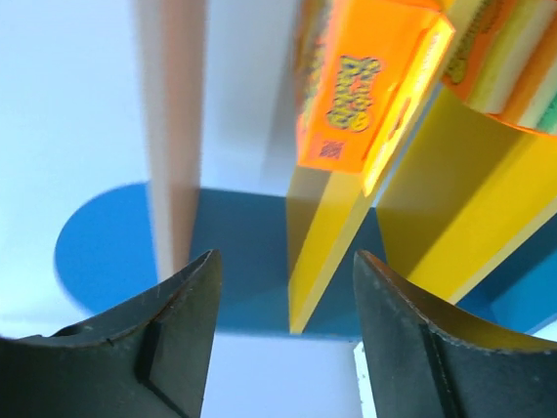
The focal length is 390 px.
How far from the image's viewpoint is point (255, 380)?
0.903 meters

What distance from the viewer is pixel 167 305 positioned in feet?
0.300

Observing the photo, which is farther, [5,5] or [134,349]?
[5,5]

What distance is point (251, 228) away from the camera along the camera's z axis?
489 millimetres

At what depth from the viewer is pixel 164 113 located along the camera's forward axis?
197 millimetres

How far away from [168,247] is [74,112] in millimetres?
325

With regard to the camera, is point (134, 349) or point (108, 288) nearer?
point (134, 349)

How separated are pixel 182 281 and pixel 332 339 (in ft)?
1.122

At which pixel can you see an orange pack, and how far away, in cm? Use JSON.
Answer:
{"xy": [361, 70], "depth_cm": 19.2}

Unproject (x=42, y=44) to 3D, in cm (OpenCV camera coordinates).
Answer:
(-26.5, -18.5, 43.7)

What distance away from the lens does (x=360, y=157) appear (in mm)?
230

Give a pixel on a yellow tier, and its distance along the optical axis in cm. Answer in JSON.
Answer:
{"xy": [429, 227], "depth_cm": 40.2}

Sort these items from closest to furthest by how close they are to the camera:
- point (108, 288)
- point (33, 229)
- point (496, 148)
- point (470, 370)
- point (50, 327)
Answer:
1. point (470, 370)
2. point (496, 148)
3. point (108, 288)
4. point (33, 229)
5. point (50, 327)

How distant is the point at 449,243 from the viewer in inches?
14.35

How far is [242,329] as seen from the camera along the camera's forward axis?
401 mm

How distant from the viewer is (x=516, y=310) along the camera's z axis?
0.434m

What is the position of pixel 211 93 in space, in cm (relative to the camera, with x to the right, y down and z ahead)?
(-8.3, -14.4, 48.2)

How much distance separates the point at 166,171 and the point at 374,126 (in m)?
0.122

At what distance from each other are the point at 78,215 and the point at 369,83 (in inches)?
15.55
